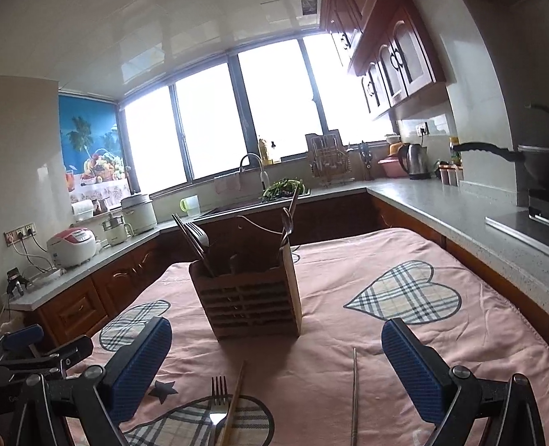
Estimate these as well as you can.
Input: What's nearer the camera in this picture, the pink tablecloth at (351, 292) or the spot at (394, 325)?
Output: The spot at (394, 325)
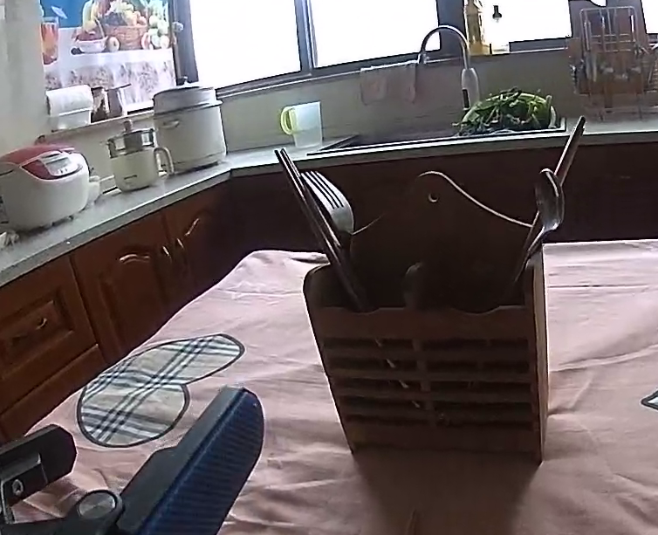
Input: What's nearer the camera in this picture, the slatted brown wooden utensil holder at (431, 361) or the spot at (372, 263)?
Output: The slatted brown wooden utensil holder at (431, 361)
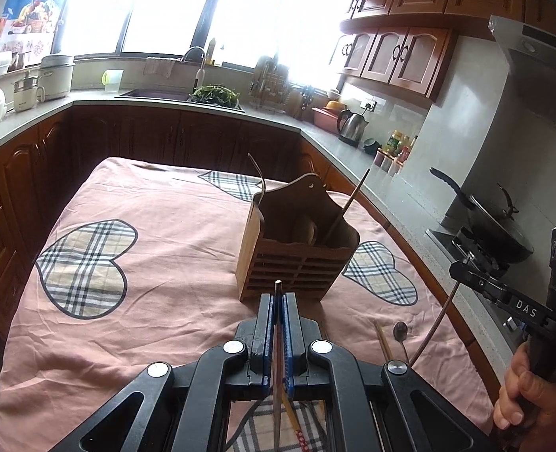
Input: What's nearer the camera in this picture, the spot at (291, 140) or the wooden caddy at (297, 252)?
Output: The wooden caddy at (297, 252)
